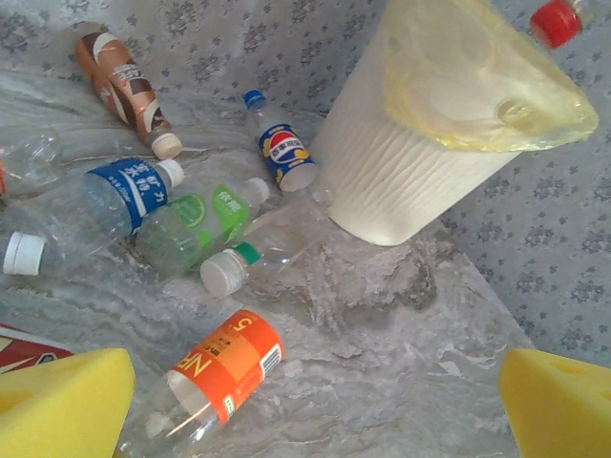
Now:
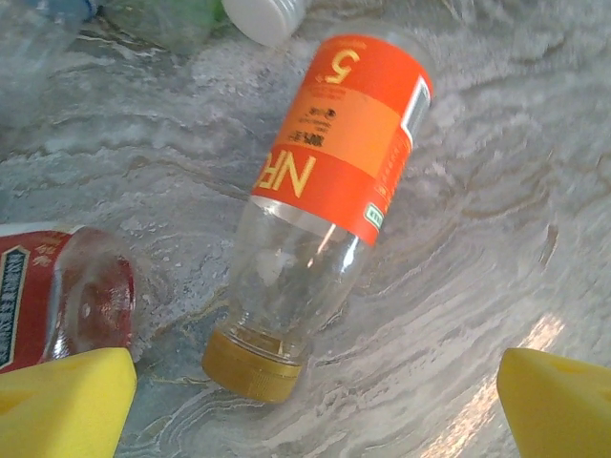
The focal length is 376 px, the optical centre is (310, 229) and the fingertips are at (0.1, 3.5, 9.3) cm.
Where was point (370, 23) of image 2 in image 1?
[269, 303]
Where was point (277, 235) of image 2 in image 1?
[168, 405]
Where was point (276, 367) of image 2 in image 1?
out of view
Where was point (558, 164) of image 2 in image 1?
[340, 423]
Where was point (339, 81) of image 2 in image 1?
[238, 330]
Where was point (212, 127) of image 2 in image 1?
[160, 323]
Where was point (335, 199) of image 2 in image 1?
[213, 386]
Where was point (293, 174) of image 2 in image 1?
[198, 364]
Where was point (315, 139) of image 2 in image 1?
[215, 352]
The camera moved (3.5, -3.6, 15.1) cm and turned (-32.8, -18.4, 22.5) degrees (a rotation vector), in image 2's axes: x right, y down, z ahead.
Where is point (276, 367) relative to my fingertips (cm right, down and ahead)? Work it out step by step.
Same point in image 1: out of view, so can't triangulate
Estimated depth ≈ 14.4 cm
Right of the camera = (x - centre x) · depth / focal length = (276 - 310) · 14.4 / 376 = -1.3 cm
Down from the camera = (y - centre y) · depth / focal length = (367 - 229) · 14.4 / 376 = 5.3 cm
From the fingertips = (right, down, depth) - fingertips = (-1.3, 5.3, 14.4) - (0.1, 3.5, 9.3) = (-1.4, 1.8, 5.1) cm
Between the fingers? no
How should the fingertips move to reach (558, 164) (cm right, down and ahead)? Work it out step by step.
Same point in image 1: (340, 423)
Lens distortion: small
With the camera's turn undone = (340, 423) rotated by (32.8, 18.4, -22.5) degrees = (491, 153)
Parallax in x = 491 - 558 = -67 px
Pixels from centre = 491 - 310 = 181 px
Depth = (focal length · move right - pixels from centre · move ahead) / parallax = (376 · 3.5 - 181 · 15.1) / (-67) = (1316 - 2733.1) / (-67) = -1417.1 / (-67) = 21.2 cm
Right of the camera ≈ 14.1 cm
Down from the camera ≈ -3.7 cm
From the fingertips = (right, down, depth) - fingertips = (14.1, -3.7, 21.2) - (0.1, 3.5, 9.3) = (14.0, -7.2, 11.9) cm
Between the fingers? no
